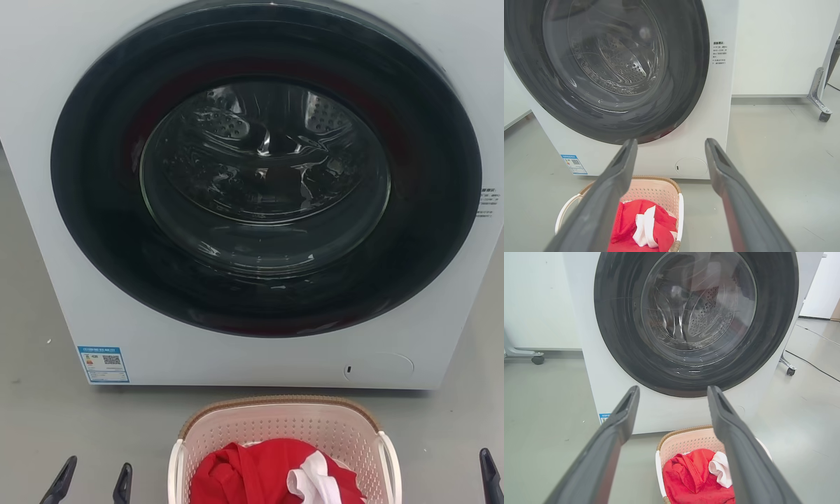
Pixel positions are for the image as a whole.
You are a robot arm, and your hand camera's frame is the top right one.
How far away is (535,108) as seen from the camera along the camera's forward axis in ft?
1.761

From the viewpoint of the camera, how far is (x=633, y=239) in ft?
1.435

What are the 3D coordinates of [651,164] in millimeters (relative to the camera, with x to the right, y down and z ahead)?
(-71, 134, 602)

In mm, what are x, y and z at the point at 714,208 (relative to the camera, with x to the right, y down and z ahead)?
(137, 266, 536)

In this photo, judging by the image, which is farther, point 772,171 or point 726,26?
point 772,171

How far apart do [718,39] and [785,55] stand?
69.6 centimetres

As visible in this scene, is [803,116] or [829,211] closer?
[829,211]

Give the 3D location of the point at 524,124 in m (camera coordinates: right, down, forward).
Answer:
(-1.039, -0.008, 1.229)

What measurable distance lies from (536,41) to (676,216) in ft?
1.824

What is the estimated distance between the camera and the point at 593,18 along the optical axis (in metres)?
0.431

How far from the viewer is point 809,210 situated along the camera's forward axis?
48.5cm

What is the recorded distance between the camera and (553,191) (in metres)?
0.672

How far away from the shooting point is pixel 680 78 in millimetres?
420

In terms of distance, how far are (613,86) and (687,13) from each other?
0.908ft

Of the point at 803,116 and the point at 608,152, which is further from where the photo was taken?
the point at 803,116

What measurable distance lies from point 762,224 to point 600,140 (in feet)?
1.767

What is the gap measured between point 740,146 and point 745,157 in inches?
2.96

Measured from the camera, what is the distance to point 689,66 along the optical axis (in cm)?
40.0

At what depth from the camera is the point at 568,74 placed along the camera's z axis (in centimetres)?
48.5

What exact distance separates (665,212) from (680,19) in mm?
471

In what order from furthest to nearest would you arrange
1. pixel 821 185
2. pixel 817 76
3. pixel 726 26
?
pixel 817 76 > pixel 821 185 > pixel 726 26

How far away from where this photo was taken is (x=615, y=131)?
0.506 metres

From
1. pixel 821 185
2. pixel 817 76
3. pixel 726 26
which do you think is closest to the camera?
pixel 726 26
